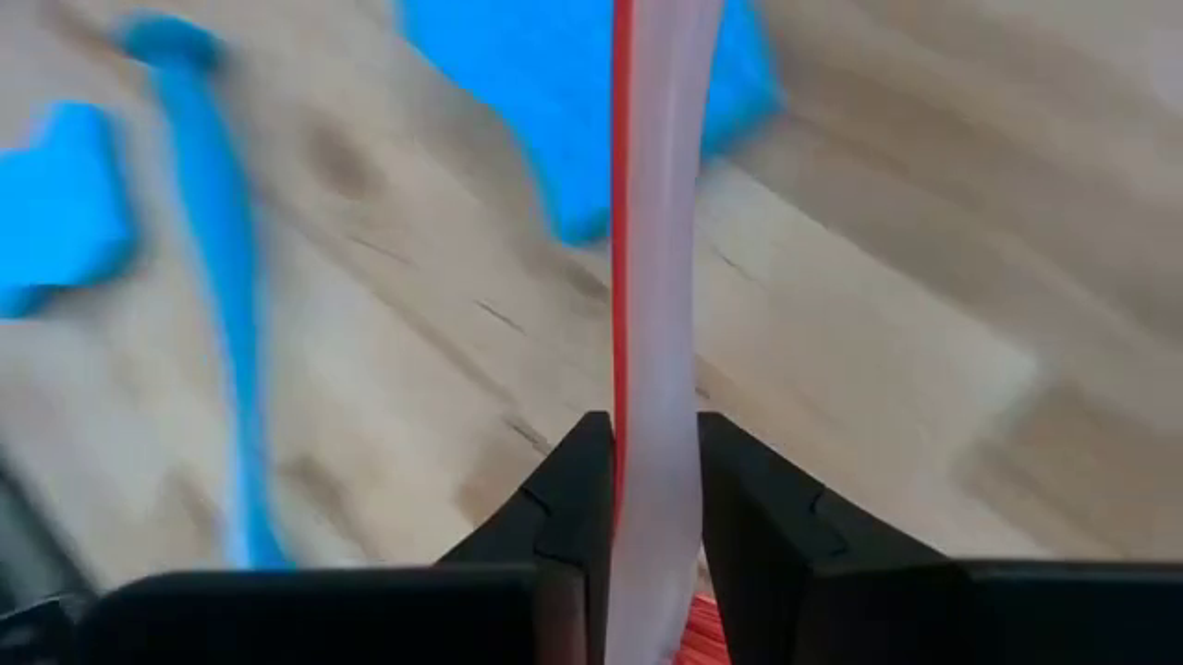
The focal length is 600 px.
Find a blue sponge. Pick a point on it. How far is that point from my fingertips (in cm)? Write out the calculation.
Where the fingertips would meet: at (662, 433), depth ~ 10.9 cm
Blue sponge: at (67, 231), depth ~ 26.3 cm
Forward = object depth - fingertip depth = 26.3 - 10.9 = 15.4 cm
Right of the fingertips ~ -24.8 cm
Down from the fingertips ~ -6.3 cm
Total distance = sqrt(forward**2 + right**2 + down**2) = sqrt(15.4**2 + (-24.8)**2 + (-6.3)**2) = 29.9 cm
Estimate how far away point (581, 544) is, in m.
0.06
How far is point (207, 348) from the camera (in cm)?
25.3
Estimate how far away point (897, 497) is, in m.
0.14
